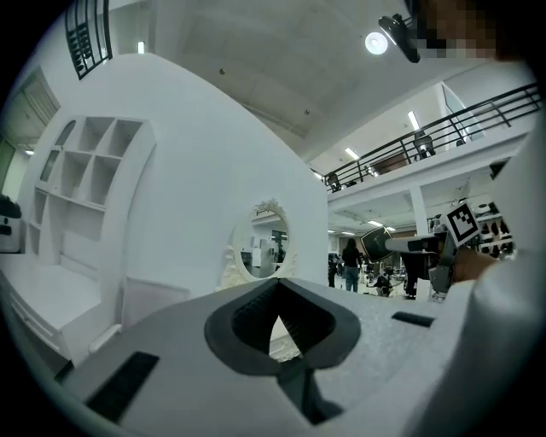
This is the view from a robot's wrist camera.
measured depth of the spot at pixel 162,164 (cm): 76.3
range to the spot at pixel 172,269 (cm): 71.3
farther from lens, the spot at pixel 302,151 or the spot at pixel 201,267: spot at pixel 302,151
